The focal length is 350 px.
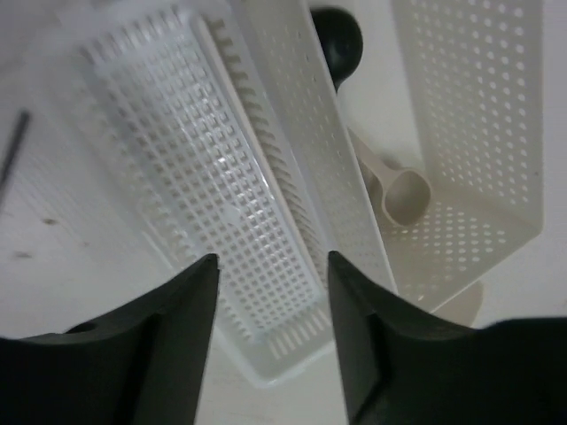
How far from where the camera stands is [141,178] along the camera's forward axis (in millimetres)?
221

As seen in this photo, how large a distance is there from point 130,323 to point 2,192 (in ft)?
0.586

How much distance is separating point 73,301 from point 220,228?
110mm

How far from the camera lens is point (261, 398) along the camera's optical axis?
13.44 inches

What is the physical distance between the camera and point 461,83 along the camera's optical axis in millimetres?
233

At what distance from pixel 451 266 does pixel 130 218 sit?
22.0 centimetres

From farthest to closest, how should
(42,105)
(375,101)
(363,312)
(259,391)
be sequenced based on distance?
(259,391) > (375,101) > (42,105) > (363,312)

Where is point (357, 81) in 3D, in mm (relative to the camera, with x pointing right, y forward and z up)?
(52, 250, 96)

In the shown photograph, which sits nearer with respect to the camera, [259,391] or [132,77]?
[132,77]

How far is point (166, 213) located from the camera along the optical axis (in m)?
0.235

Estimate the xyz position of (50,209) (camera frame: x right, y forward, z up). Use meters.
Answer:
(-0.142, 0.209, 0.003)

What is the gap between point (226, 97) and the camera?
21.9 cm

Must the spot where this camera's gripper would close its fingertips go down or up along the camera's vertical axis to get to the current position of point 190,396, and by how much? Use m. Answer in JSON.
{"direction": "down", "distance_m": 0.034}

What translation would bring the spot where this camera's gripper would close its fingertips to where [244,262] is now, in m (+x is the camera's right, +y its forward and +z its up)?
(-0.026, 0.122, -0.017)

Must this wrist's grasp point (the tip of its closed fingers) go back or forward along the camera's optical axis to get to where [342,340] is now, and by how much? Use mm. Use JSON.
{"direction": "back", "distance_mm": 42}

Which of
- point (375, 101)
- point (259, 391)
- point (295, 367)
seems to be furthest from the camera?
point (259, 391)

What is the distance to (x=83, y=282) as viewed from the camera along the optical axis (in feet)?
0.766

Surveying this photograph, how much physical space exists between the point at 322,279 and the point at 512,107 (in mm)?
186

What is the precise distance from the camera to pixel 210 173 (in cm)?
23.4

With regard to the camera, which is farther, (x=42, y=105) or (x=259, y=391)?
(x=259, y=391)

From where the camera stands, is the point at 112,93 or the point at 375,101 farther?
the point at 375,101

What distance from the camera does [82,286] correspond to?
0.234 metres

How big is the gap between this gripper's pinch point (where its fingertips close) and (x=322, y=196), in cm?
8.1

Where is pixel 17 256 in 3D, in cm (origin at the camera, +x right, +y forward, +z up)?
(-16.4, 21.2, -2.5)

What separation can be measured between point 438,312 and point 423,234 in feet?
0.248

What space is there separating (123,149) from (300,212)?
12.4 cm

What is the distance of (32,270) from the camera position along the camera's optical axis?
21.8 cm
